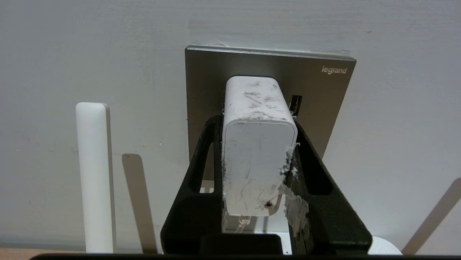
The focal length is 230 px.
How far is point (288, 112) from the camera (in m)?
0.095
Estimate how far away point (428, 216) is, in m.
0.195
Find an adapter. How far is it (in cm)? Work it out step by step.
Position in the image: (257, 144)
Edge pixels: (221, 145), (294, 148)
Apparent span = sqrt((294 - 221)**2 + (148 - 145)**2) = 73 px
Actual span ~ 2.9 cm
Distance from the camera = focal length * actual span / apparent span = 230 * 2.9 / 73 = 9.1 cm
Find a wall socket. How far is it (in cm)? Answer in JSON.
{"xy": [317, 94], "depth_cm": 12.6}
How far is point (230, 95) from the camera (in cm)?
10.7
